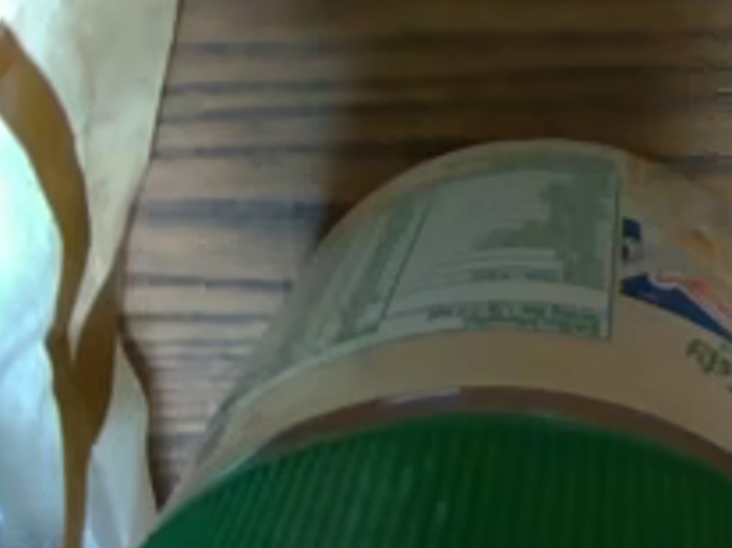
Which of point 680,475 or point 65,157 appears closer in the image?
point 680,475

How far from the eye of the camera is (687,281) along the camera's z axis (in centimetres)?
10.5

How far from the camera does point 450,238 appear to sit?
110 millimetres

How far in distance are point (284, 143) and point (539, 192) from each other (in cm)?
4.1

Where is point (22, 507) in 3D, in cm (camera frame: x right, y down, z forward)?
(-3.9, 2.7, 15.1)

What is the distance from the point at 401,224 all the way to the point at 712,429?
4.4cm

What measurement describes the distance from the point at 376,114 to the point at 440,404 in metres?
0.065

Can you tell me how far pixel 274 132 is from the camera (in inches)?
5.75

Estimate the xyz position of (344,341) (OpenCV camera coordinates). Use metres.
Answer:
(-0.001, 0.005, 0.098)

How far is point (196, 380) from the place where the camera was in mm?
165

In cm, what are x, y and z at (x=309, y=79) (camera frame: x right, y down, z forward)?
(-0.6, -2.3, 14.2)

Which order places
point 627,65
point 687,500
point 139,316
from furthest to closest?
1. point 139,316
2. point 627,65
3. point 687,500

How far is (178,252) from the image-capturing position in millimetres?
157

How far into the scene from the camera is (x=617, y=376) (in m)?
0.087

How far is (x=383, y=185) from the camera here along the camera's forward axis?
5.75 inches

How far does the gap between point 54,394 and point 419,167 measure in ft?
0.168

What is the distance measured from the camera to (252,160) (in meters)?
0.148

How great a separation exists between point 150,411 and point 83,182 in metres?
0.040

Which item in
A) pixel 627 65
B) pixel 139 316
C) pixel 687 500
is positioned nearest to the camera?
pixel 687 500

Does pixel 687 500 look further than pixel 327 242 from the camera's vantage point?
No

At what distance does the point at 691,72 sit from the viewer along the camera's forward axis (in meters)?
0.131

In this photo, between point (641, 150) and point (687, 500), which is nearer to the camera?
point (687, 500)
